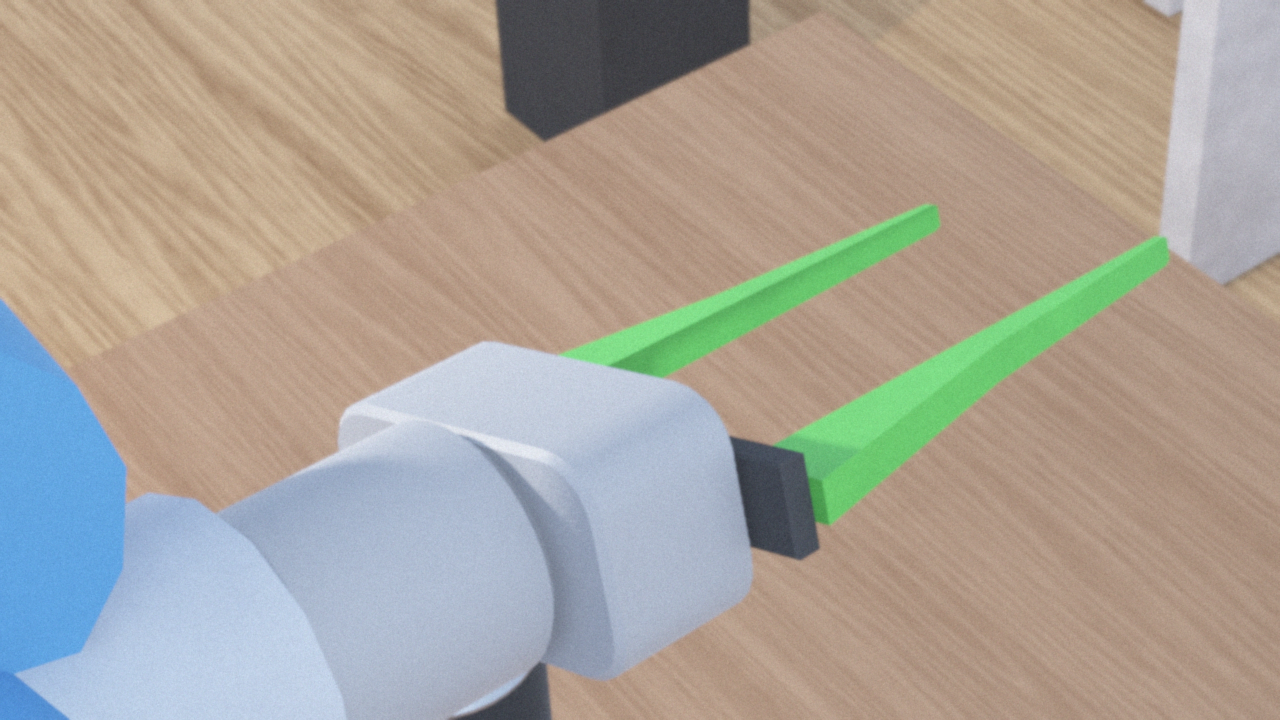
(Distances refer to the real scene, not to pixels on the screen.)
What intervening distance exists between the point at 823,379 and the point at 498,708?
296mm

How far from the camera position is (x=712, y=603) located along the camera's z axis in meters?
0.48

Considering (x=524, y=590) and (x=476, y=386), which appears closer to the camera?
(x=524, y=590)

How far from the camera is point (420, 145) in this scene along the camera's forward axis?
2361 millimetres

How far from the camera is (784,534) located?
18.64 inches

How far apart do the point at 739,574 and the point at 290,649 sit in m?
0.09

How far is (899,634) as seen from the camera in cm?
84.0

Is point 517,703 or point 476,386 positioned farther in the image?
point 517,703

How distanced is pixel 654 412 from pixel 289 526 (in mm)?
66

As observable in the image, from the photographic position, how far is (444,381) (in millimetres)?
497

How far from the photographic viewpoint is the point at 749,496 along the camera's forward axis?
18.76 inches

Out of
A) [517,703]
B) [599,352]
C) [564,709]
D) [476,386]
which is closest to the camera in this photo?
[476,386]

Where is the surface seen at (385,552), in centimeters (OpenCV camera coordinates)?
(-4.1, 3.1, 44.6)

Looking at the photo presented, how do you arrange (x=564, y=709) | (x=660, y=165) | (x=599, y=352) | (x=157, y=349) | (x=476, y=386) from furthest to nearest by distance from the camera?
1. (x=660, y=165)
2. (x=157, y=349)
3. (x=564, y=709)
4. (x=599, y=352)
5. (x=476, y=386)

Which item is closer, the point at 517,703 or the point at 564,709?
the point at 517,703

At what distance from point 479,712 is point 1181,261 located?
40.2 centimetres

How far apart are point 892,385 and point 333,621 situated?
0.12 m

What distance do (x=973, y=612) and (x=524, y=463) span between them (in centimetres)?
40.7

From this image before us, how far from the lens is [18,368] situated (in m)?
0.37

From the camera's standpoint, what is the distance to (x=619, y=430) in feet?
1.52

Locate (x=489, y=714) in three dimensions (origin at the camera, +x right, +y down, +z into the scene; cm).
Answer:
(-3.6, 8.4, 65.7)

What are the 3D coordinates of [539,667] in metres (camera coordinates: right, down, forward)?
(-0.024, 0.074, 0.668)

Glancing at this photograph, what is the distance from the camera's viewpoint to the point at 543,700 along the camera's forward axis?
2.221 ft
